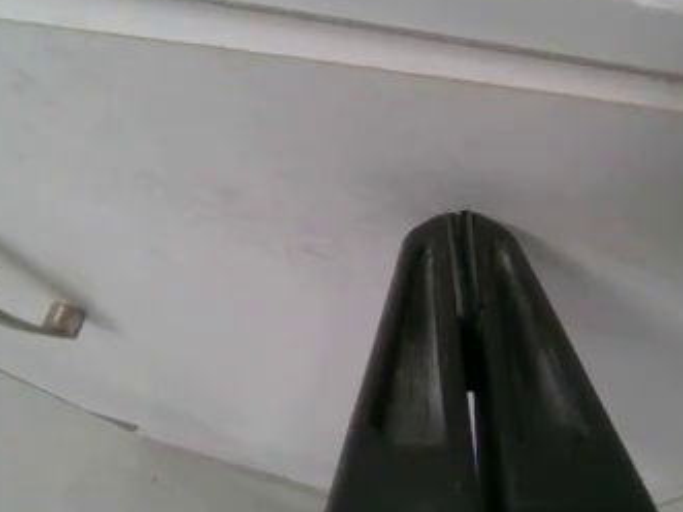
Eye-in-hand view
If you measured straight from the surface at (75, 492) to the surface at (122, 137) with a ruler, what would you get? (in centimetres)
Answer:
The distance is about 95 centimetres.
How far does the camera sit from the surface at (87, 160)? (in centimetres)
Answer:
Estimated at 18 centimetres.
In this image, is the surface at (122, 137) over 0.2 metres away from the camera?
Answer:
no
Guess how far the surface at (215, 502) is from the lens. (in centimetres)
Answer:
Approximately 94 centimetres.
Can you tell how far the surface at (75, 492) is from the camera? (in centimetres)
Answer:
Somewhere near 98 centimetres.
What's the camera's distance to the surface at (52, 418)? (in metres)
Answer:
1.02 metres, roughly.
